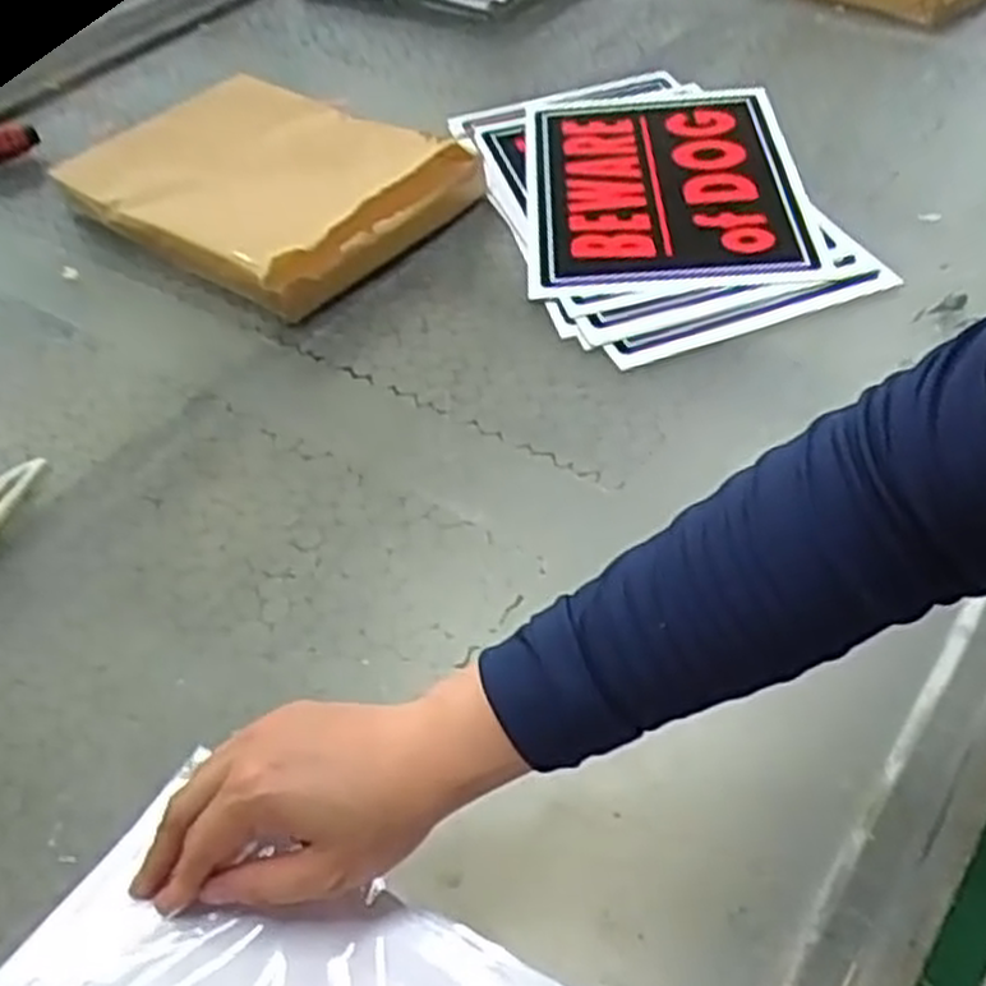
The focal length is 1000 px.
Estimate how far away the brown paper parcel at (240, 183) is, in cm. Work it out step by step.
Endpoints: (53, 170), (482, 194)
True size ≈ 41.1 cm
Size in the image = √((482 - 53)² + (194 - 170)²) = 430 px
Distance from the camera = focal length × true size / size in the image = 1000 × 41.1 / 430 = 95.6 cm
